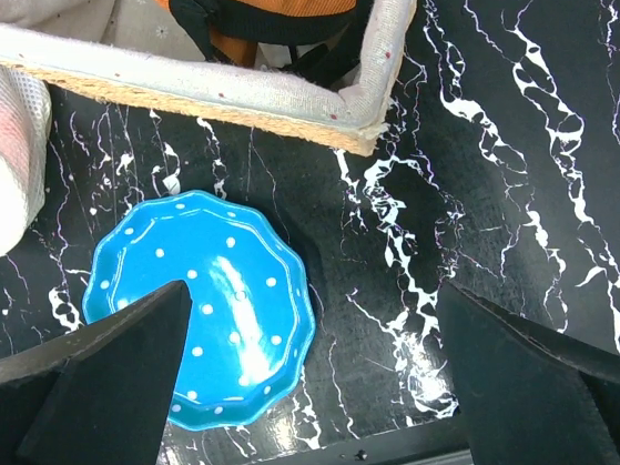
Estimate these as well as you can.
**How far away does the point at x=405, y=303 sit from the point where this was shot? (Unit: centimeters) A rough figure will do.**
That's 35 cm.

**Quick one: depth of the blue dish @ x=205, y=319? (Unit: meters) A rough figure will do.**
0.37 m or so.

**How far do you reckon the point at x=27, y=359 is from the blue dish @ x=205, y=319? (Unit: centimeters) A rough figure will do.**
About 29 cm, straight-line.

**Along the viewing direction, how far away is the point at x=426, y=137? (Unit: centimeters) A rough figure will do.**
About 34 cm.

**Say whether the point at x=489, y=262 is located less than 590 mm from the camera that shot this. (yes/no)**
Yes.

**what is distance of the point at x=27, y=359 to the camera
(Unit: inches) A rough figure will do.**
Approximately 3 in.

